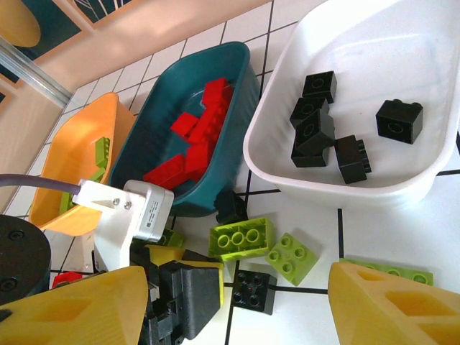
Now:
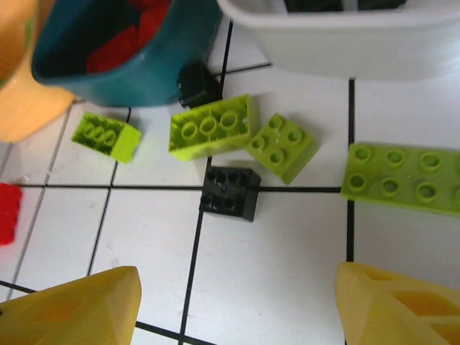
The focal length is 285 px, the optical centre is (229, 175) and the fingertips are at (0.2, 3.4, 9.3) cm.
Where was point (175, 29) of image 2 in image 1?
[215, 172]
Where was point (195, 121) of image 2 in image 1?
[228, 234]
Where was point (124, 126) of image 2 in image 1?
[173, 232]
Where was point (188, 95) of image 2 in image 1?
[223, 215]
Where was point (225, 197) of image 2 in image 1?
[251, 296]
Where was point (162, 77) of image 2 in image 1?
[204, 201]
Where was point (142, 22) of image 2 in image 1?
[189, 156]
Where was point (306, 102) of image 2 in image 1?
[308, 222]
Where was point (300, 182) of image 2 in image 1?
[305, 284]
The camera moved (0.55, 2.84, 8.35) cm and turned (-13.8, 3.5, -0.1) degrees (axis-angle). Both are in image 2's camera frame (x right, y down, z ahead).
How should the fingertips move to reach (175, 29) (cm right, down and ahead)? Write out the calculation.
In image 1: (215, 172)
Lens distortion: small
Corrected for the turn = (215, 172) rotated by (13.8, -3.5, 0.1) degrees = (197, 102)
Disparity in y = 102 - 29 = 73 px
Pixels from centre = 102 - 175 = -73 px
Depth = (focal length * move down - pixels from centre * move ahead) / disparity = (285 * 2.84 - (-73) * 8.35) / 73 = (809.4 - (-609.55)) / 73 = 1418.95 / 73 = 19.4 cm
Right of the camera ≈ -3.8 cm
Down from the camera ≈ -10.0 cm
From the fingertips = (right, down, depth) - fingertips = (-3.8, -10.0, 19.4) - (0.2, 3.4, 9.3) = (-4.0, -13.4, 10.1) cm
Is that point where the fingertips would close? no
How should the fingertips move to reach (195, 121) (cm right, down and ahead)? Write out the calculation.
In image 1: (228, 234)
Lens distortion: small
Corrected for the turn = (228, 234) rotated by (13.8, -3.5, 0.1) degrees = (211, 165)
Disparity in y = 165 - 121 = 44 px
Pixels from centre = 165 - 175 = -10 px
Depth = (focal length * move down - pixels from centre * move ahead) / disparity = (285 * 2.84 - (-10) * 8.35) / 44 = (809.4 - (-83.5)) / 44 = 892.9 / 44 = 20.3 cm
Right of the camera = (x - centre x) * depth / focal length = (195 - 229) * 20.3 / 285 = -2.4 cm
Down from the camera = (y - centre y) * depth / focal length = (121 - 175) * 20.3 / 285 = -3.8 cm
From the fingertips = (right, down, depth) - fingertips = (-2.4, -3.8, 20.3) - (0.2, 3.4, 9.3) = (-2.6, -7.2, 11.0) cm
Is that point where the fingertips would close? no
